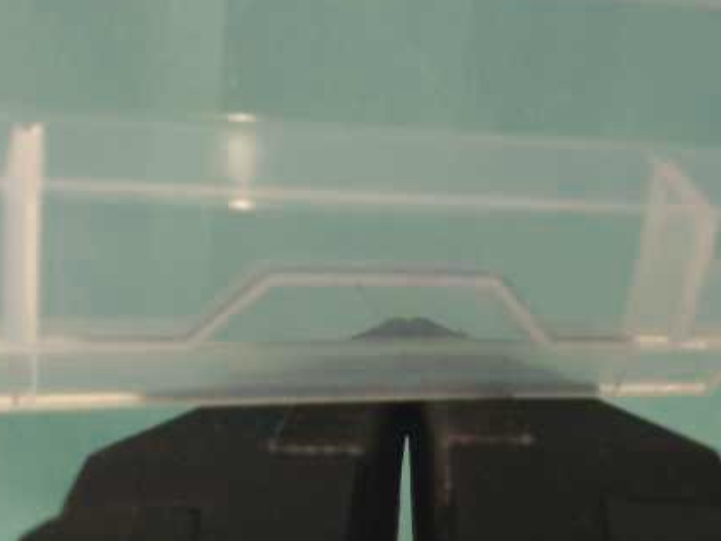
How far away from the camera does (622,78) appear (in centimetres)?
28.8

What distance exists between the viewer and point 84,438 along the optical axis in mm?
330

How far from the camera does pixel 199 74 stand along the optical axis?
0.283 metres

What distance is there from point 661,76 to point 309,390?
209 mm

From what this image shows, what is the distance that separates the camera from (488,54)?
28.3cm

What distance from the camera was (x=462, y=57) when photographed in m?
0.283

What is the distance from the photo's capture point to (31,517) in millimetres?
342

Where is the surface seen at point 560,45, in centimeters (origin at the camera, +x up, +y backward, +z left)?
(5.8, -28.3, -5.1)

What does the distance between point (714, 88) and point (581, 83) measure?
0.120 ft

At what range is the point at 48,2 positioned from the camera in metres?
0.276

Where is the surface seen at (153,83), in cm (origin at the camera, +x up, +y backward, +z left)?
(4.7, -28.5, 5.2)

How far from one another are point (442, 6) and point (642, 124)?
0.063 meters

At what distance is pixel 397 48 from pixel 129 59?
2.64 inches

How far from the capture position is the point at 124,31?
0.279m

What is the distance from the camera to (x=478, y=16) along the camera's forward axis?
0.917ft

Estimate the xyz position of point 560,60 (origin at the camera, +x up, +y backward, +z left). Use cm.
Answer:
(5.4, -28.5, -5.2)

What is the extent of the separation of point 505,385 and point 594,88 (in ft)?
0.635
